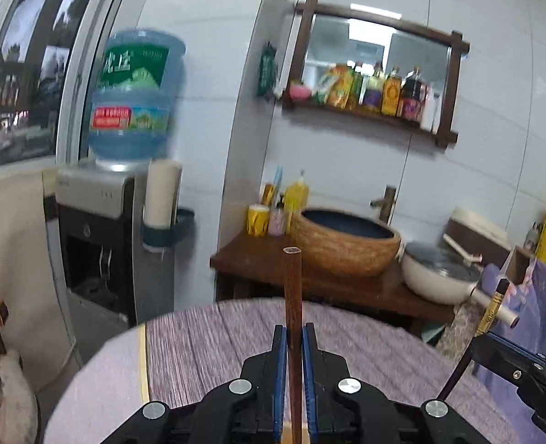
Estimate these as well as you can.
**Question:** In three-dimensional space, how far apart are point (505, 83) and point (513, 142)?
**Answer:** 28.5 centimeters

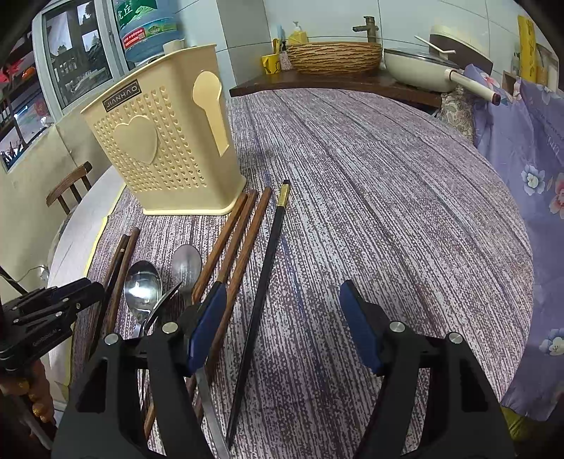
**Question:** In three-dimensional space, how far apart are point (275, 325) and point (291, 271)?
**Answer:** 4.2 centimeters

